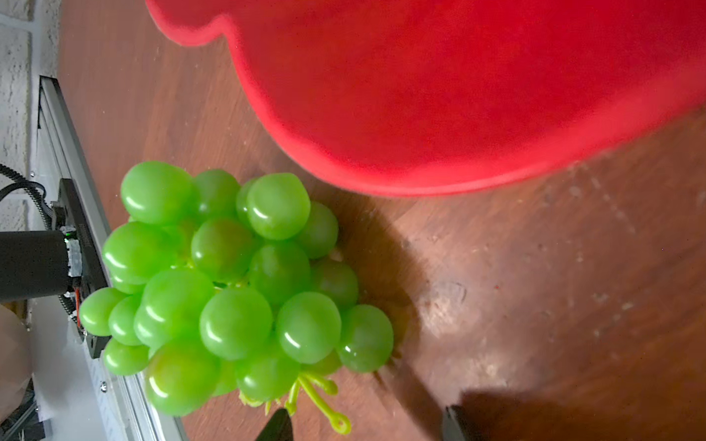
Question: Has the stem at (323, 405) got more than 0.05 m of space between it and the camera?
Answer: Yes

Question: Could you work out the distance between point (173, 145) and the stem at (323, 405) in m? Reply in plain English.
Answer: roughly 0.18 m

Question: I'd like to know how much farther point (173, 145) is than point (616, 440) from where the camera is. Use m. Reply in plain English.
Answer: Point (173, 145) sits 0.15 m further back.

